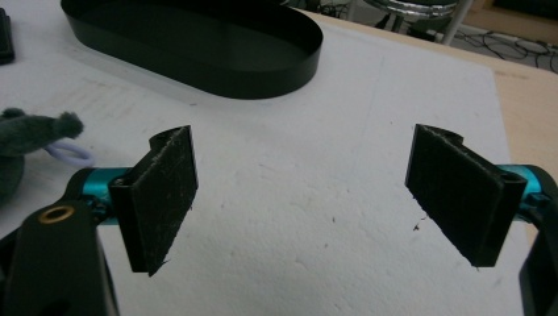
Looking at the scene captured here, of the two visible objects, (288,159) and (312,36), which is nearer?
(288,159)

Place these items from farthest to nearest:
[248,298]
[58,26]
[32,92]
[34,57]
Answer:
1. [58,26]
2. [34,57]
3. [32,92]
4. [248,298]

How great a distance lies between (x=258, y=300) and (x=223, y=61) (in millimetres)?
238

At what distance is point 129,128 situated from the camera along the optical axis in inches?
8.91

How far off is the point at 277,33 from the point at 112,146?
232 mm

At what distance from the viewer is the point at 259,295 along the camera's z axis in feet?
0.495

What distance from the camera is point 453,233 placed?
86mm

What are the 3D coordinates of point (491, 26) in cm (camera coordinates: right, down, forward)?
(150.9, -92.6, 201.2)

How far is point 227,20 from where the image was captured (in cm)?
36.4

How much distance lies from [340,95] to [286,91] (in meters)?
0.054

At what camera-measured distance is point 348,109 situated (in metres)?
0.263

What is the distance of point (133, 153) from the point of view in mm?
210

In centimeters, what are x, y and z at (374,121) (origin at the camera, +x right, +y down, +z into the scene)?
(8.5, -3.2, 25.4)

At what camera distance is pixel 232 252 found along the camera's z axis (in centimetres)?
16.6

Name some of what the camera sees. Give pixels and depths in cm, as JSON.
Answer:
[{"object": "tray", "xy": [196, 49], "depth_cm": 31.5}]

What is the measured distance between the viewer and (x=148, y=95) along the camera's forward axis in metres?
0.255

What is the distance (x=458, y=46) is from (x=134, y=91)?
2093mm
